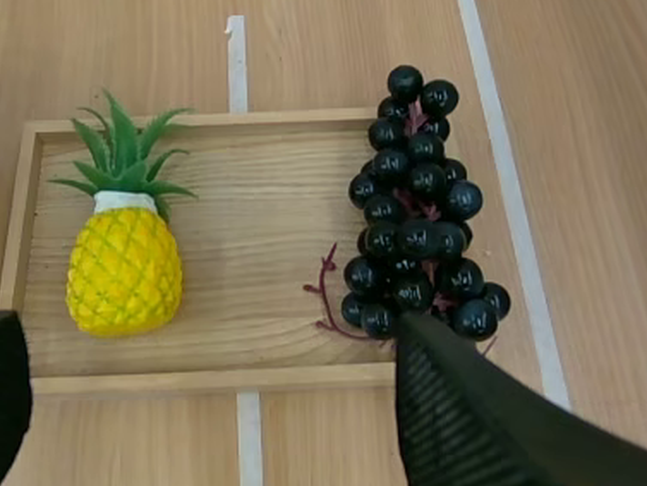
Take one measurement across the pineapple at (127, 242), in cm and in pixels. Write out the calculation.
Real span ≈ 12.5 cm
Edge pixels: (116, 99), (135, 334)
Apparent span = √((135 − 116)² + (334 − 99)²) = 236 px
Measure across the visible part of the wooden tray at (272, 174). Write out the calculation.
Real span ≈ 15.6 cm
Edge pixels: (187, 117), (197, 390)
Apparent span = √((197 − 187)² + (390 − 117)²) = 273 px
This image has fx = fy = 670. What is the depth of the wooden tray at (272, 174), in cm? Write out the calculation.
Distance = focal length × real span ÷ apparent span = 670 × 15.6 ÷ 273 = 38.3 cm
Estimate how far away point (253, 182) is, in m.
0.401
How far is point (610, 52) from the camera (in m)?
0.447
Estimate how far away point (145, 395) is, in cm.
35.5
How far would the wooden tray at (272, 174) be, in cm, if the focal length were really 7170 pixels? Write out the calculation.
Distance = focal length × real span ÷ apparent span = 7170 × 15.6 ÷ 273 = 409.7 cm
